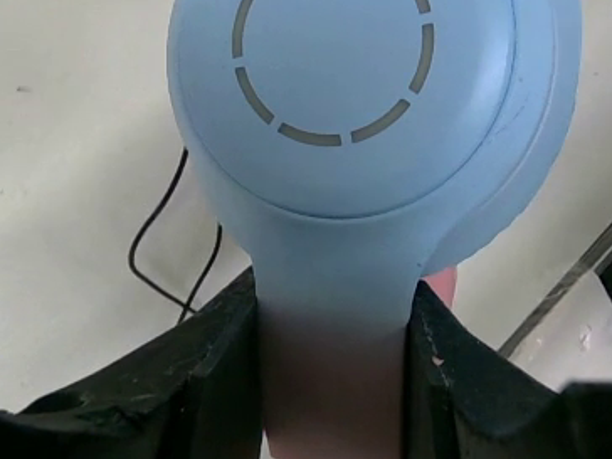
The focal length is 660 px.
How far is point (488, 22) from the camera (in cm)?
10.3
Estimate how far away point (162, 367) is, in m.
0.09
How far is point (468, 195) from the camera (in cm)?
10.8
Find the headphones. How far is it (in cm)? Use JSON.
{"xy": [375, 22], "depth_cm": 10.4}
